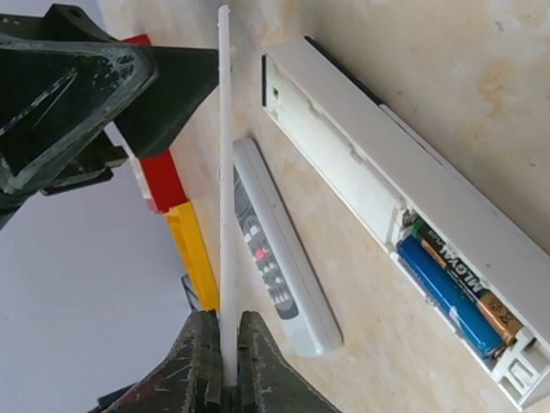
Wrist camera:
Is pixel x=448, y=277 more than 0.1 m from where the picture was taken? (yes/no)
yes

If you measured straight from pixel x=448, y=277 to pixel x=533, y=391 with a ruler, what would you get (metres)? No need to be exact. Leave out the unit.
0.04

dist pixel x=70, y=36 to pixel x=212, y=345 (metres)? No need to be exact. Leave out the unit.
0.24

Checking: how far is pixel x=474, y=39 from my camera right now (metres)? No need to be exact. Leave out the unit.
0.15

